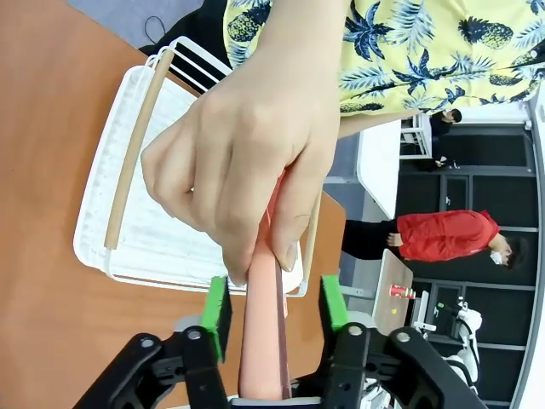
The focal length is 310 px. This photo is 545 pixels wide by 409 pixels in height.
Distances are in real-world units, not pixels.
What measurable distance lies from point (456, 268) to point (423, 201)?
4.630 feet

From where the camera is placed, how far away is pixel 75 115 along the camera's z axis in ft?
1.17

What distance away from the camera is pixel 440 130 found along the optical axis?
171.36 inches

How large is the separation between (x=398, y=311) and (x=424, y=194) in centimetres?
326.7

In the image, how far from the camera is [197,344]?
0.10m

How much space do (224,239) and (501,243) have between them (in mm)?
2278

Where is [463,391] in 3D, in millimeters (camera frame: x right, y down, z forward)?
(57, 55, 68)

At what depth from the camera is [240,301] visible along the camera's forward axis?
2.121 ft

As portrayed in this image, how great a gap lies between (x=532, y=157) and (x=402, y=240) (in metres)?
3.67

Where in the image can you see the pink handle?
(259, 342)

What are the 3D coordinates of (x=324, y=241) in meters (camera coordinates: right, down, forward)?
(0.164, 0.102, 0.961)

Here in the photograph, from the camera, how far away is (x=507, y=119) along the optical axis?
13.040ft

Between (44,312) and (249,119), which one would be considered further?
(44,312)

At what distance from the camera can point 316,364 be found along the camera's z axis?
0.98m

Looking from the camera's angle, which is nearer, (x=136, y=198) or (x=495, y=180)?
(x=136, y=198)

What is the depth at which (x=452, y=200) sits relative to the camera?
441.9cm

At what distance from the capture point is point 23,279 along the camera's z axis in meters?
0.30

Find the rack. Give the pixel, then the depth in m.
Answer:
(111, 247), 0.278 m
